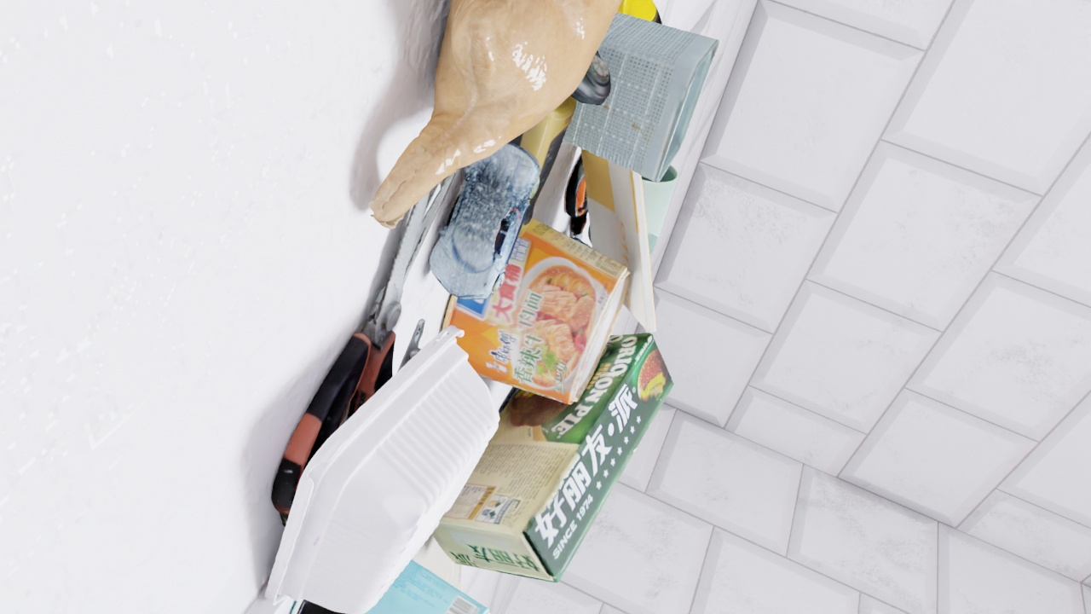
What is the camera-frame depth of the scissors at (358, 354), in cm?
45.8
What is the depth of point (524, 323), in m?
0.586
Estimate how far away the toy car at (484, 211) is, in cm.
49.7
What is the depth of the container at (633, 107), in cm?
56.9
